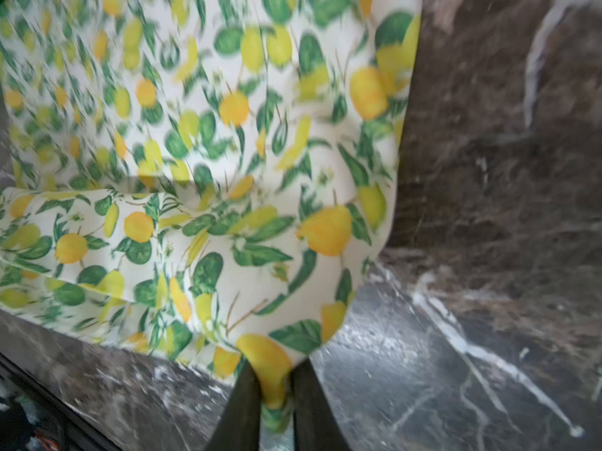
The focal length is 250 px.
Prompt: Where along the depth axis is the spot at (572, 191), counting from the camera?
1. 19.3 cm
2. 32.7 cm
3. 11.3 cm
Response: 3

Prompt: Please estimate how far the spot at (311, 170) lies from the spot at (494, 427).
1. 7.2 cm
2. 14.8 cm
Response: 2

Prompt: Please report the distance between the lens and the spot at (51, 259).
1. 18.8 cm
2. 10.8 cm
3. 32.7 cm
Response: 1

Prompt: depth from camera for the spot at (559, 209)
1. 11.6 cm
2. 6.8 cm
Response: 1

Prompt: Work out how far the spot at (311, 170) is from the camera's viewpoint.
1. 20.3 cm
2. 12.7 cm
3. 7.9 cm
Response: 2

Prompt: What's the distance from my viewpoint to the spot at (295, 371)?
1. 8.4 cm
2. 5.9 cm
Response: 1

